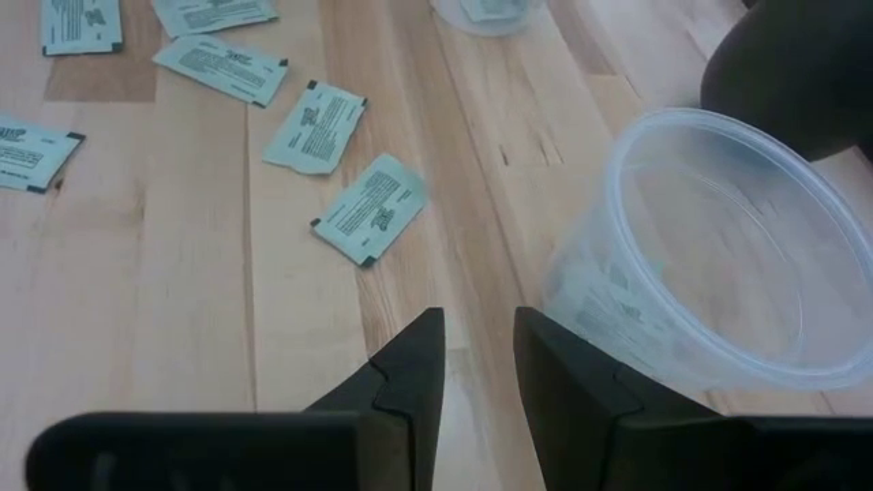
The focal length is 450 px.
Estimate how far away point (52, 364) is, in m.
0.16
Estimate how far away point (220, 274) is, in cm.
18.8
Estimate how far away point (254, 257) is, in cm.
19.6
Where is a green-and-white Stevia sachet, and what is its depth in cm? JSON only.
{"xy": [240, 72], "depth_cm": 24.2}
